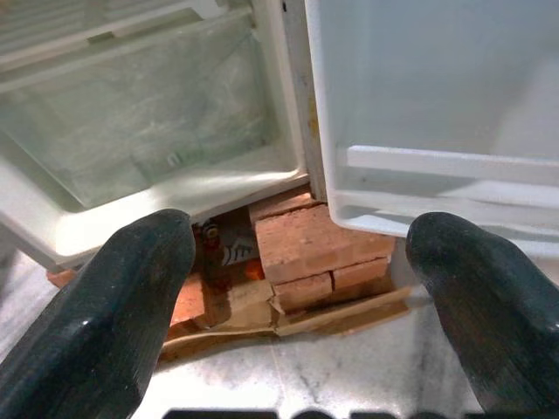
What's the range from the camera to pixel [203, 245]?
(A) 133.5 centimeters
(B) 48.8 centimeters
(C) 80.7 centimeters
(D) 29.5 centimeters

C

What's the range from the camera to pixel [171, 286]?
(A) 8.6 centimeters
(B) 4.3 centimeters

A

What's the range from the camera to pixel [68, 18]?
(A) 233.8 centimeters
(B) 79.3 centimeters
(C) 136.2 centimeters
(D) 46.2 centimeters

D

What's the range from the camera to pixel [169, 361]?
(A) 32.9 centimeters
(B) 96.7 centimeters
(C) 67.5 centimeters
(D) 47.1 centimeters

C

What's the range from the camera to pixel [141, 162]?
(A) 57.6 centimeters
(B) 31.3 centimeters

A

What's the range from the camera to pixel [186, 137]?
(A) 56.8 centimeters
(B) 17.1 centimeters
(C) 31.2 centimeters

A

